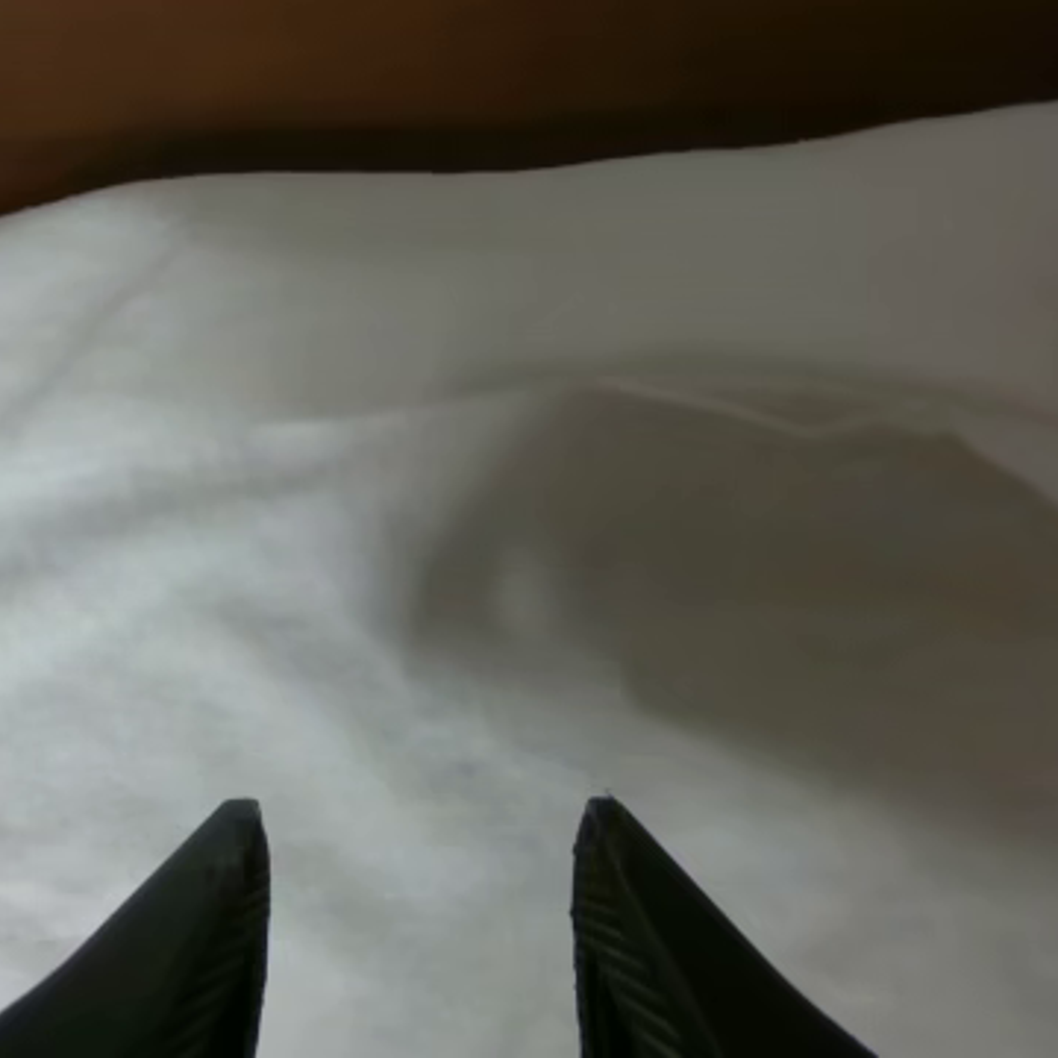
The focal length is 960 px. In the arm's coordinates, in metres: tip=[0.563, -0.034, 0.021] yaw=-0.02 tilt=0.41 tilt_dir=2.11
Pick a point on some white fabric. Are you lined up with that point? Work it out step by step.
White fabric: at (186, 495)
Going straight down, the gripper lands at: (473, 779)
Offset right in the image: about -0.040 m
Offset up in the image: about 0.036 m
Image right, in the arm's axes = (cos(yaw), sin(yaw)) = (cos(-0.02), sin(-0.02)) = (1.000, -0.020)
Image up, in the arm's axes = (-sin(yaw), cos(yaw)) = (0.020, 1.000)
Move = offset right * image right + offset up * image up = -0.040 * (1.000, -0.020) + 0.036 * (0.020, 1.000) = (-0.039, 0.037) m
New position = tip + move = (0.563, -0.034) + (-0.039, 0.037) = (0.524, 0.003) m
Length of the move = sqrt((-0.039)^2 + 0.037^2) = 0.054 m
Lined up (within 0.02 m)? 0.054 >= 0.02, so no
